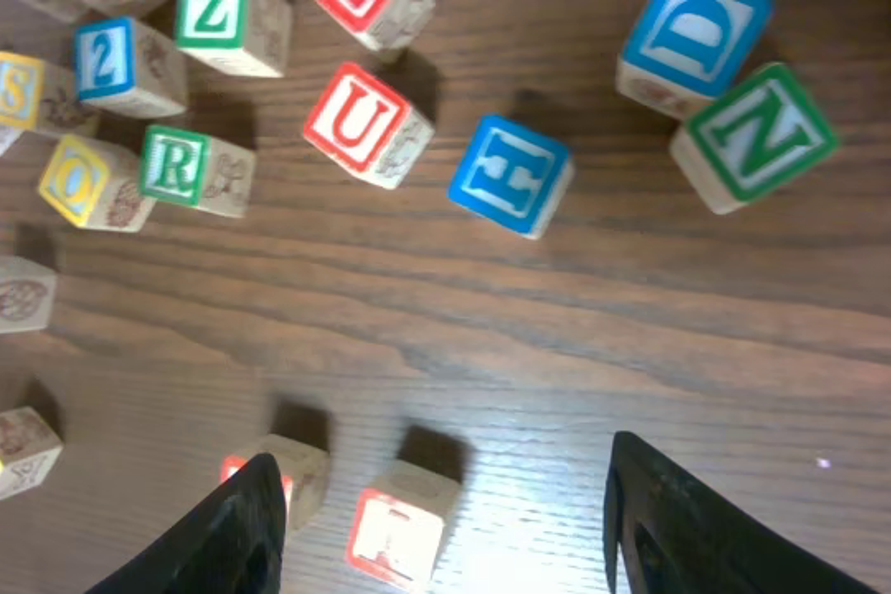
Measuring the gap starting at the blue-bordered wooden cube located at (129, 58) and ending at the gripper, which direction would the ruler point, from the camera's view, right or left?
right
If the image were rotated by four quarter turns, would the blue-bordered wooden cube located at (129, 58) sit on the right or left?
left
